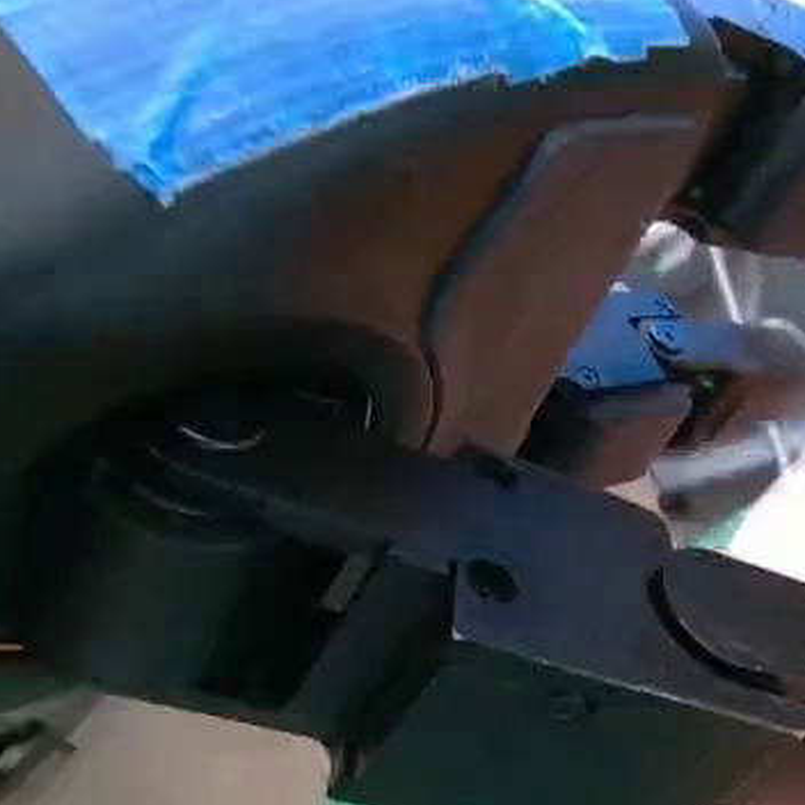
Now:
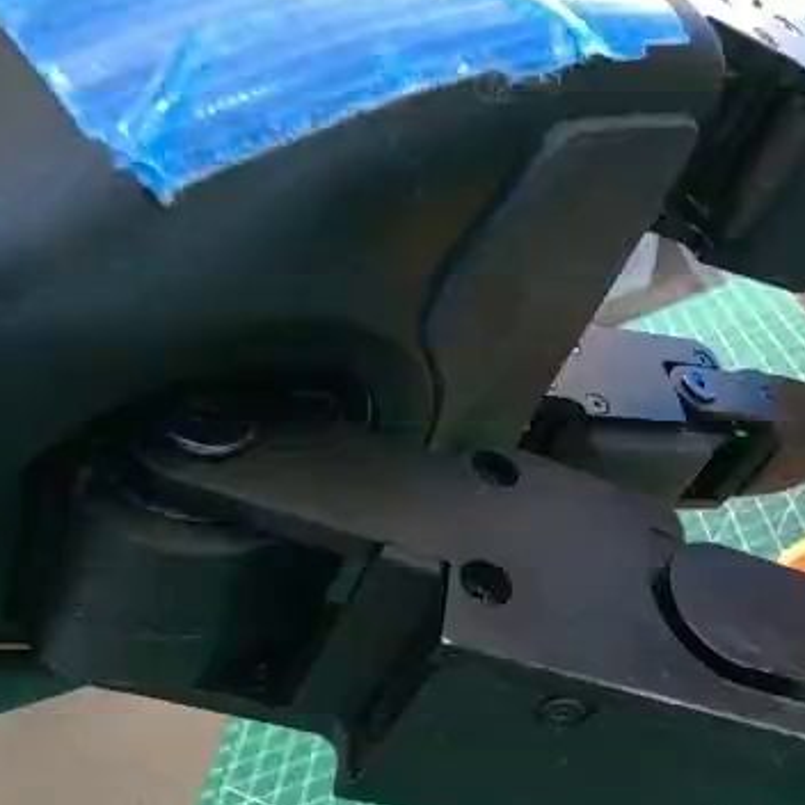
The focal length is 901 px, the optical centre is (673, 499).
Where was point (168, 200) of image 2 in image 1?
on the gripper
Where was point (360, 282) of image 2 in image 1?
on the gripper
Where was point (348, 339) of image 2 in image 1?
on the gripper
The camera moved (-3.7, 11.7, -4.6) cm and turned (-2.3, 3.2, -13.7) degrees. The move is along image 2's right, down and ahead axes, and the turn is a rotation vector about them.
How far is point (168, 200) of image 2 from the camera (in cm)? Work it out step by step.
In image 1: it moves with the camera, so can't triangulate
Depth by eye ≈ 5.0 cm
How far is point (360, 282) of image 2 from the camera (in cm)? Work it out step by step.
In image 1: it moves with the camera, so can't triangulate
Depth by eye ≈ 5.9 cm
